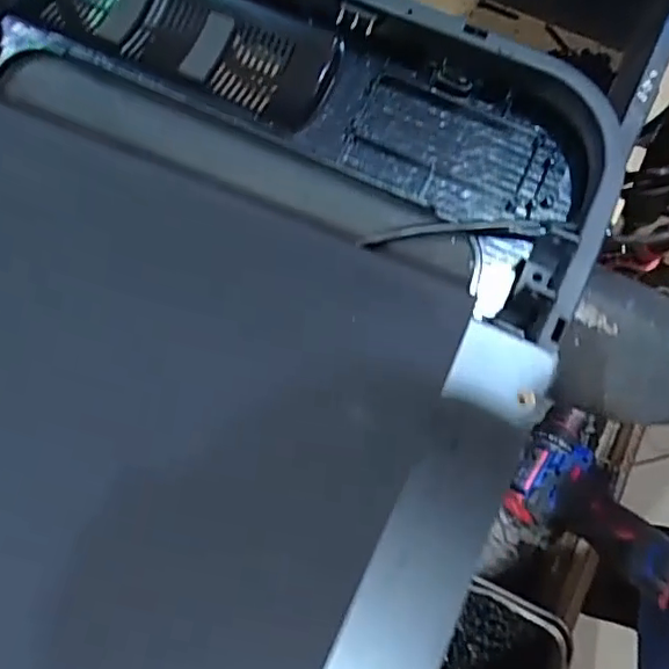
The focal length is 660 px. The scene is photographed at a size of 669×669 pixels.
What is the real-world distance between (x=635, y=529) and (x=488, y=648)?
0.175 metres

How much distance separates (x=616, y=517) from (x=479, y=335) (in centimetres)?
36.7

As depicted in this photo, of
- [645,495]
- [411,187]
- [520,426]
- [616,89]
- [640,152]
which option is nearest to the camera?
[520,426]

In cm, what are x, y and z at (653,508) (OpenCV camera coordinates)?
(59.5, 32.3, 125.5)

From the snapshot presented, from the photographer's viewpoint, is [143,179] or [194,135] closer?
[143,179]

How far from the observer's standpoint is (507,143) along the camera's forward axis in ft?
1.474

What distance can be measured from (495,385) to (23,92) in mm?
390

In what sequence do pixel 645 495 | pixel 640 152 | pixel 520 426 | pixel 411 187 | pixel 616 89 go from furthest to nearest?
pixel 645 495
pixel 616 89
pixel 640 152
pixel 411 187
pixel 520 426

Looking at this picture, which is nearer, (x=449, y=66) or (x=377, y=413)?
(x=377, y=413)

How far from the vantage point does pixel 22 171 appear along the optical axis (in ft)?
1.366

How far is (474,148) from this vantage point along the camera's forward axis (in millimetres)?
448

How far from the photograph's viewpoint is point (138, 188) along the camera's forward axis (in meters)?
0.408

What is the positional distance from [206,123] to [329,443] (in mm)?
228

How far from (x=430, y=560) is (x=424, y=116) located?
28.9 cm

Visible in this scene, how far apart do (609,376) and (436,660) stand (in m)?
0.210

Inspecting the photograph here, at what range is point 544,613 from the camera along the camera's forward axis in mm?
600

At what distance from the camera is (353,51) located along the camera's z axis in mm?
450

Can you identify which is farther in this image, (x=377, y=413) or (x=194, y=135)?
(x=194, y=135)

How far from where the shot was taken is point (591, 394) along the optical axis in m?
0.443

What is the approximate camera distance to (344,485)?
419 millimetres

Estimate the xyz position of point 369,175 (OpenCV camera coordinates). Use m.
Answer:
(0.023, -0.106, 0.436)

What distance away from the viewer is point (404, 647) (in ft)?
1.143

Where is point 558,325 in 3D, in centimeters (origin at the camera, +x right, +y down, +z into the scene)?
(13.2, -0.6, 39.0)
